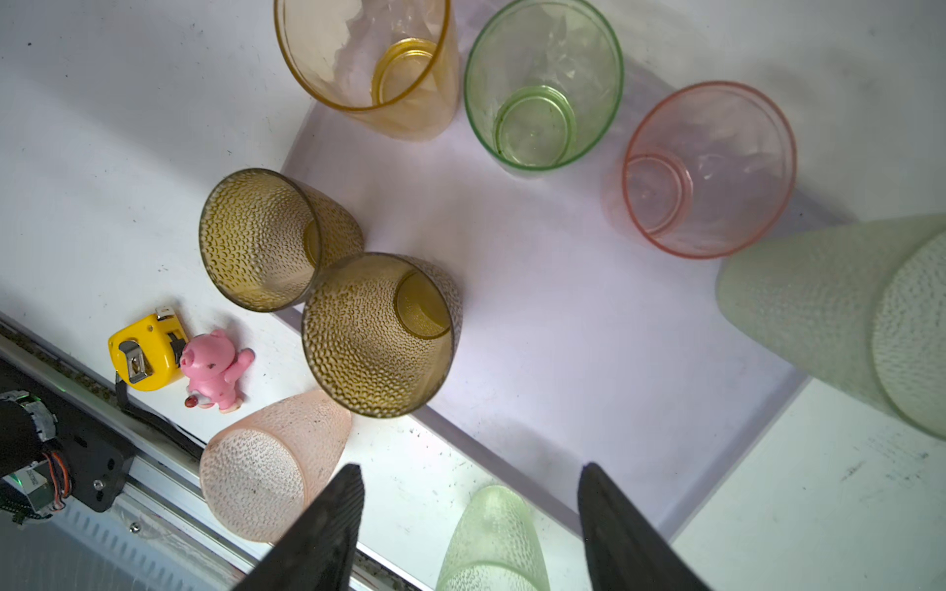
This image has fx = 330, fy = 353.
### Drag the pink toy @ (212, 364) horizontally toward the nearest side edge of the frame. Which of its sides is at the front, right or left?
Left.

### Would it be wrong to say the gripper is to the right of the pink toy @ (212, 364) in the wrist camera image?
No.

